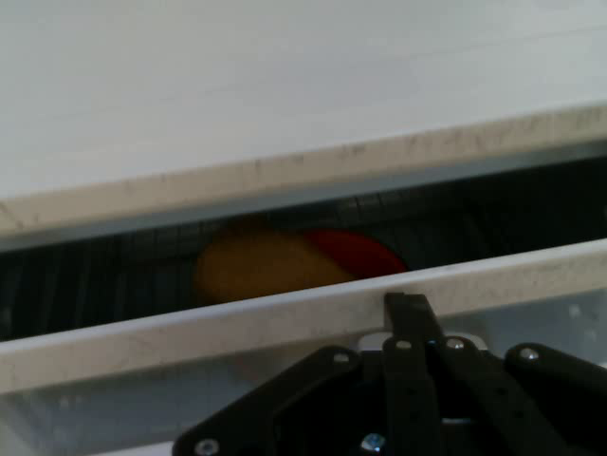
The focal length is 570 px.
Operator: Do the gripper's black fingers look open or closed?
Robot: The gripper looks closed, with its fingers together.
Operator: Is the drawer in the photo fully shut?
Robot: No, it is partly open.
Operator: Which is nearer in depth, point <365, 24> or the spot at <360, 252>?
Robot: Point <365, 24>
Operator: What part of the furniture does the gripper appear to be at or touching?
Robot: The front of a drawer
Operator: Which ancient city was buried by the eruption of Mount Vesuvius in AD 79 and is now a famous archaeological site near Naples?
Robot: The city was Pompeii.
Operator: Let me know the depth of point <471, 95>.
Robot: 242 millimeters
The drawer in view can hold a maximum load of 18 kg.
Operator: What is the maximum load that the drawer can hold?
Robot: The drawer can hold a maximum load of 18 kg.
Operator: What is the depth value of point <237, 205>?
Robot: 236 millimeters
